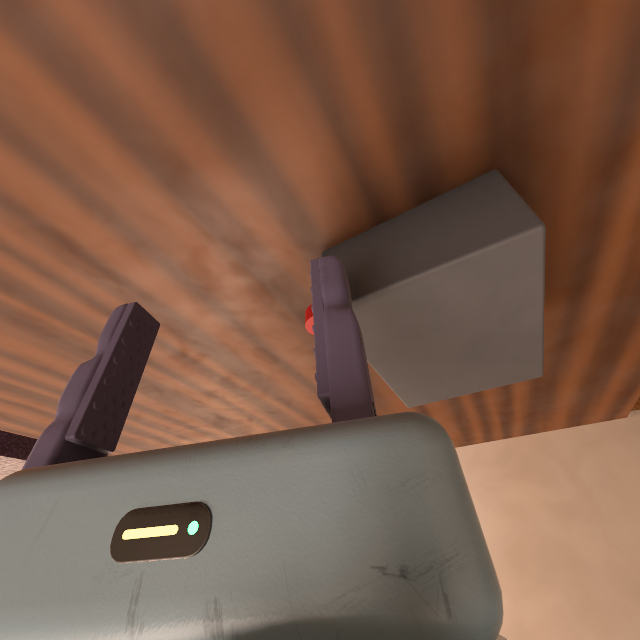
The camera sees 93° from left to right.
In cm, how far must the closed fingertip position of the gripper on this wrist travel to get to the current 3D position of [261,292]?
8.0

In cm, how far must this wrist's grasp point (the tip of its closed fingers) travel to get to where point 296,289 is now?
7.3

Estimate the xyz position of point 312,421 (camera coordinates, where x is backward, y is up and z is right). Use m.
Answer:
(-0.360, -0.121, -0.009)

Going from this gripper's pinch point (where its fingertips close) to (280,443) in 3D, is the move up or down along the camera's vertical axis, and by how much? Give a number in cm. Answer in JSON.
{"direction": "down", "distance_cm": 4.1}

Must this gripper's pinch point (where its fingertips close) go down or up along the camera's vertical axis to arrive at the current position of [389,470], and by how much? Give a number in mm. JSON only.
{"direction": "down", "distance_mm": 42}

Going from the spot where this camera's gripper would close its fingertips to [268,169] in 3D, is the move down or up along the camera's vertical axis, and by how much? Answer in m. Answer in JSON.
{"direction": "up", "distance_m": 0.048}

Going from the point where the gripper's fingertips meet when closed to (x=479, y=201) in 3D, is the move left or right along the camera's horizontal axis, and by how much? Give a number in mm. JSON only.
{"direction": "right", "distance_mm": 69}

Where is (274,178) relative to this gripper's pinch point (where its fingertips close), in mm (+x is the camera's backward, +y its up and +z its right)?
(-17, 46, -18)

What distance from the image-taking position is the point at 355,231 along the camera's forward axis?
0.517 feet

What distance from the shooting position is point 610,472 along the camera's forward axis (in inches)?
84.73

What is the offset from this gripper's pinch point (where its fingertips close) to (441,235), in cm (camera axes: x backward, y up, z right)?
(-1.0, 1.8, 5.4)

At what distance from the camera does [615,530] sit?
1.997 metres

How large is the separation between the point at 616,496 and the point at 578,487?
7.83 inches

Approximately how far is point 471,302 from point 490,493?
9.760ft

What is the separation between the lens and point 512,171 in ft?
0.446

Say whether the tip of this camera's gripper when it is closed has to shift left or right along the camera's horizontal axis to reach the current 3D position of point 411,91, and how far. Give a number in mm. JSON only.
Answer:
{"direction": "right", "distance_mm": 36}

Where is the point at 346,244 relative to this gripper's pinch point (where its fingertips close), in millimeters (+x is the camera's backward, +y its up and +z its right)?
(-40, 22, 16)

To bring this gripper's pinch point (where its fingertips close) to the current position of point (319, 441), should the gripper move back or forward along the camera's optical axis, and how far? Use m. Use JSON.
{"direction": "back", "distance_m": 0.062}

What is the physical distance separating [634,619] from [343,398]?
3.052 m

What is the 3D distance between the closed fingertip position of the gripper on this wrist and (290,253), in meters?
0.055
